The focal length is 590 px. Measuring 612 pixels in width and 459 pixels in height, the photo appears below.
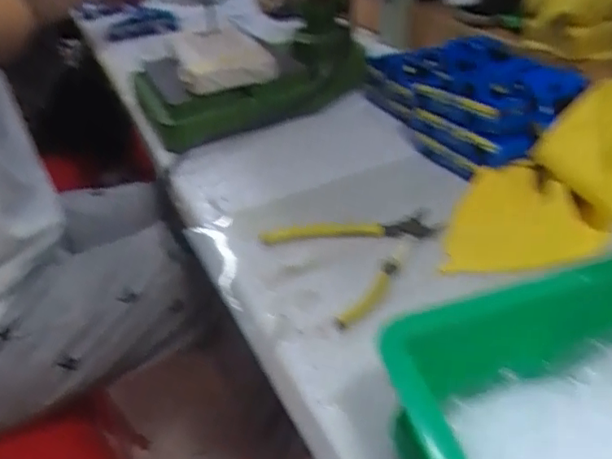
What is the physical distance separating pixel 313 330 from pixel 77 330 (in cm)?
35.6

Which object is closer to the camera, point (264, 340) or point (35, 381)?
point (264, 340)

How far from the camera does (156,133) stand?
72.0 cm

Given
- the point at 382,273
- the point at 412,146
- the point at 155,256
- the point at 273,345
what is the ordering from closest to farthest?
the point at 273,345, the point at 382,273, the point at 412,146, the point at 155,256

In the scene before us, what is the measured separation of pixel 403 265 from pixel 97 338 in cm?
39.0

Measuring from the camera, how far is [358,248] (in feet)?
1.59

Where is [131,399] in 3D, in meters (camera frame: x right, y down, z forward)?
(-0.360, 0.351, 1.233)

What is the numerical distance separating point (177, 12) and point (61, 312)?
674 millimetres

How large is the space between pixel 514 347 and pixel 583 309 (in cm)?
4.7

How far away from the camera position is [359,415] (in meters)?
0.35

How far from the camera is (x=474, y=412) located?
0.30 meters

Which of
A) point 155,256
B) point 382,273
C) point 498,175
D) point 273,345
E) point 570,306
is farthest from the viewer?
point 155,256

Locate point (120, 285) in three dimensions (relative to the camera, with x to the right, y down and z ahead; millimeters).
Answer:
(-214, 65, 691)

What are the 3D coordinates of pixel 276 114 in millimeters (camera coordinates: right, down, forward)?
(-36, -143, 731)

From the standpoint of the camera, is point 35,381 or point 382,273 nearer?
point 382,273

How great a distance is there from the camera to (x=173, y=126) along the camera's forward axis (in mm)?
684

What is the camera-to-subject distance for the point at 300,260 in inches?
19.51

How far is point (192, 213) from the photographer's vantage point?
579mm

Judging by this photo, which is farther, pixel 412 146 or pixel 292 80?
pixel 292 80

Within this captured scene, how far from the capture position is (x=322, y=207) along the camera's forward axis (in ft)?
1.94

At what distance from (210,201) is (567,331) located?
1.210ft

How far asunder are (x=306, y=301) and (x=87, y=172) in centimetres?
99.2

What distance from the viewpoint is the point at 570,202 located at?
48.0 centimetres
